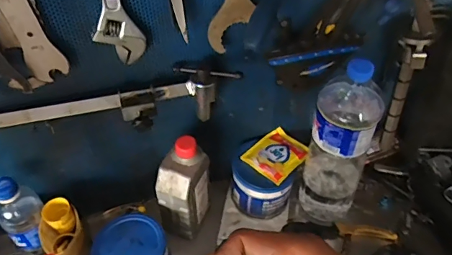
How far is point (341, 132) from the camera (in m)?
0.590
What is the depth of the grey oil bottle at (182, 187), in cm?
64.7
